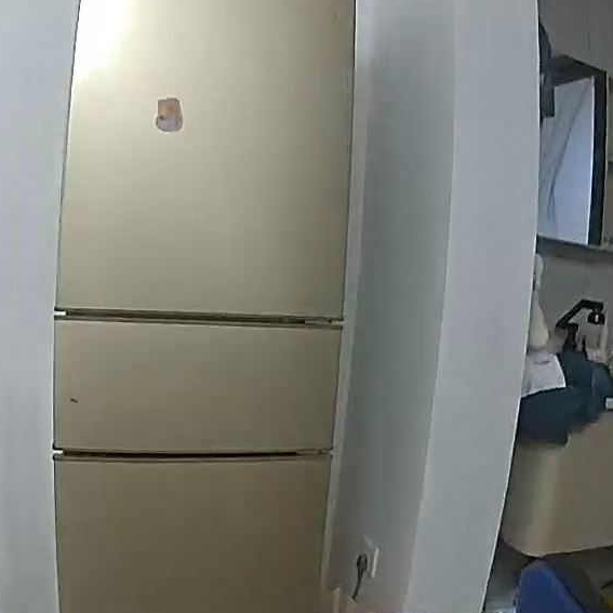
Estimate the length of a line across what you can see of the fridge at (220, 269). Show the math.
Actual span ≈ 50.8 cm
Edge pixels: (59, 260), (343, 277)
Apparent span = √((343 − 59)² + (277 − 260)²) = 285 px
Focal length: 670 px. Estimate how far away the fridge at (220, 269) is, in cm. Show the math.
Depth = focal length × actual span ÷ apparent span = 670 × 50.8 ÷ 285 = 119.4 cm
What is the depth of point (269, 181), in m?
1.147
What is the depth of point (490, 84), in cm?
130.4
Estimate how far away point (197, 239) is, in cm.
113.3
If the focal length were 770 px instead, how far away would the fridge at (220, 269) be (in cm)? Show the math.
Depth = focal length × actual span ÷ apparent span = 770 × 50.8 ÷ 285 = 137.2 cm
